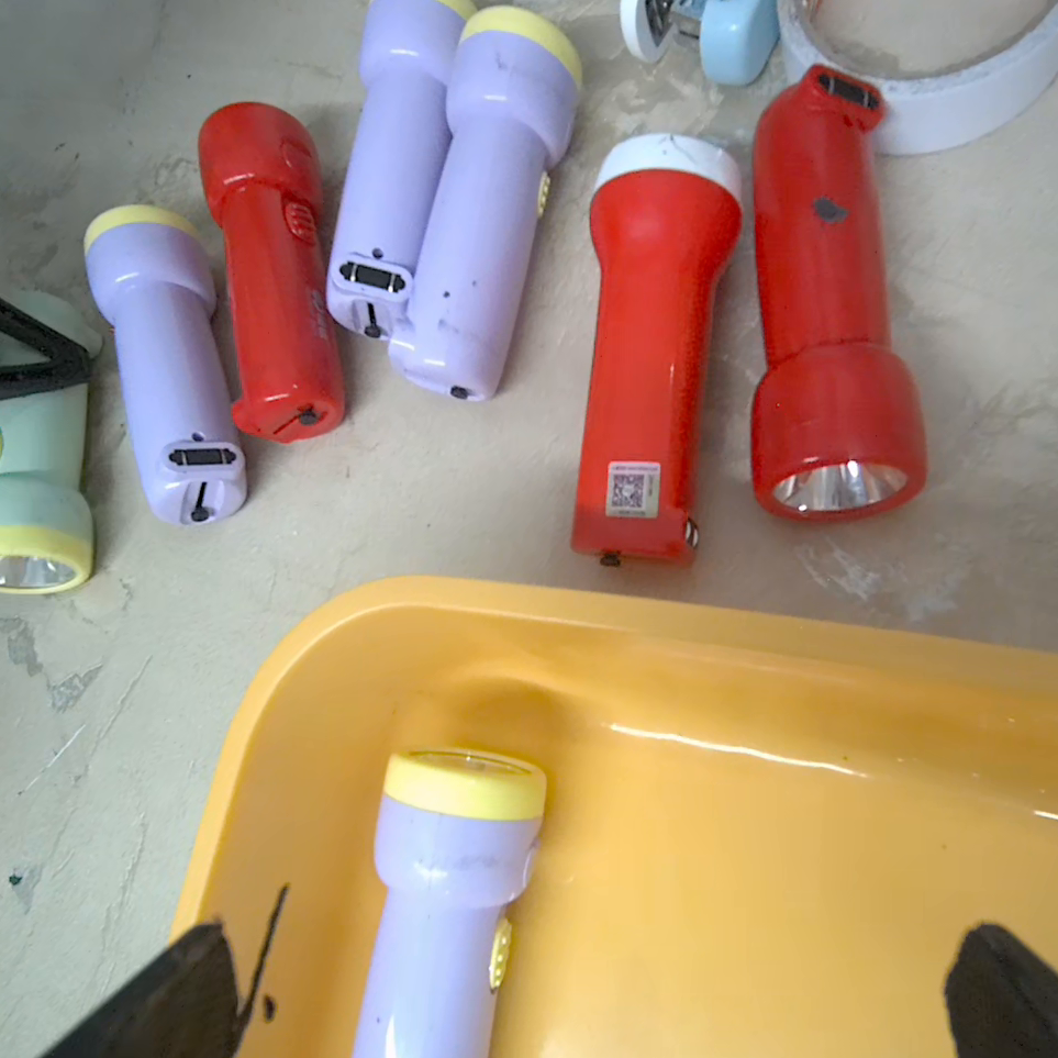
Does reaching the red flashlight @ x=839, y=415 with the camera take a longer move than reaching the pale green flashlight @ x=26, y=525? no
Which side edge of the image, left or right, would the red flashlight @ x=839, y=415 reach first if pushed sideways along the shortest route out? right
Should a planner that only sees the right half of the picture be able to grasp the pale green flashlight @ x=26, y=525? no
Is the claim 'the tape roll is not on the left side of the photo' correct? yes
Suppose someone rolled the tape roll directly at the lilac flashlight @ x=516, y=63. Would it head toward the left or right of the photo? left
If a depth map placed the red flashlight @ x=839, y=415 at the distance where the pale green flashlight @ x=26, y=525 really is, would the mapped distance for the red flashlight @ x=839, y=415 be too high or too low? too high
